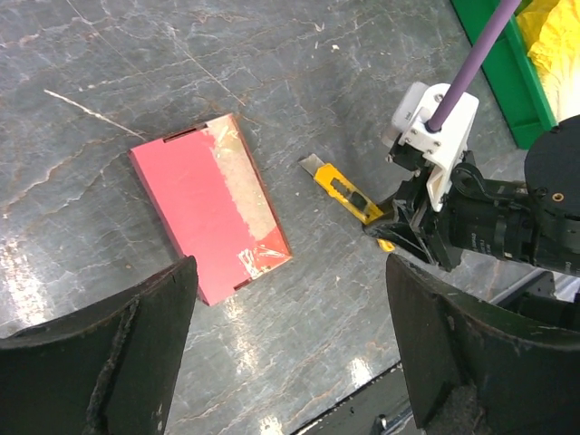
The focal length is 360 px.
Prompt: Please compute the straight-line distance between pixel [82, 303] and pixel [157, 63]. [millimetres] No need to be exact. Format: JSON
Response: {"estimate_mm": 186}

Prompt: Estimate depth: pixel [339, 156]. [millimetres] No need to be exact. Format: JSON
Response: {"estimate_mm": 360}

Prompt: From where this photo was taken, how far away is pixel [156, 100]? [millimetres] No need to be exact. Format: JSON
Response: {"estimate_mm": 272}

